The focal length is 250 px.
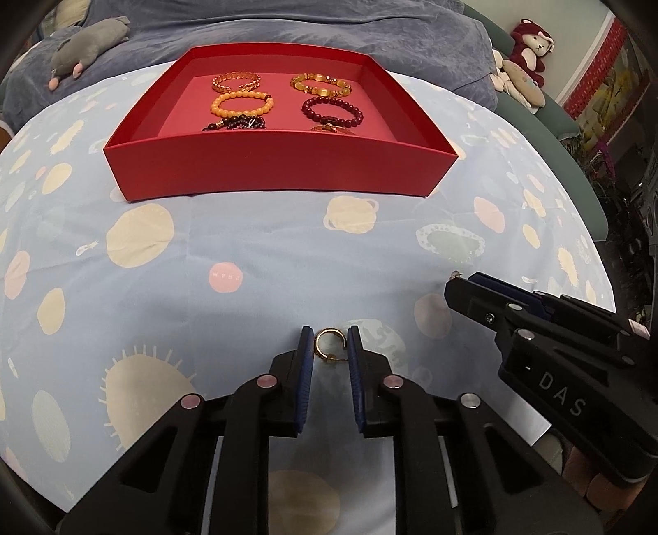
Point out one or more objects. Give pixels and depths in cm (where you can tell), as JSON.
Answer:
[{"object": "red tray", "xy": [280, 173], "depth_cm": 15.4}, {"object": "gold chain", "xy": [237, 81]}, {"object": "blue planet-print sheet", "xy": [247, 247], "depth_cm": 14.4}, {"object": "grey plush", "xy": [86, 45]}, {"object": "gold hoop earring", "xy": [326, 349]}]

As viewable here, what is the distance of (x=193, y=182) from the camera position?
0.464ft

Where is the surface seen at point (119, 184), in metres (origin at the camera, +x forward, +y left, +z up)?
(0.119, 0.142, 0.056)

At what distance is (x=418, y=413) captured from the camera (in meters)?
0.062

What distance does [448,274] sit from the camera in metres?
0.170

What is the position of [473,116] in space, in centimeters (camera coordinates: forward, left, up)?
(37.4, -28.4, 29.7)

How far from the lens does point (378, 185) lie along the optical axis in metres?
0.182

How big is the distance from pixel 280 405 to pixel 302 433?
0.050m

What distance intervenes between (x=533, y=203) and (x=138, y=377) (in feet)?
1.526

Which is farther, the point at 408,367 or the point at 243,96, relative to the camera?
the point at 243,96

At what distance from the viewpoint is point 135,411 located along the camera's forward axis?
0.086m

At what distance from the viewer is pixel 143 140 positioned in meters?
0.101

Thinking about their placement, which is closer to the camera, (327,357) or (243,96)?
(327,357)

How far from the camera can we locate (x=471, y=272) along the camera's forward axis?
17.7cm

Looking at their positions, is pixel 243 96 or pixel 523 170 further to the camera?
pixel 523 170

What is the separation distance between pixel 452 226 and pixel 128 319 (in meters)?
0.243
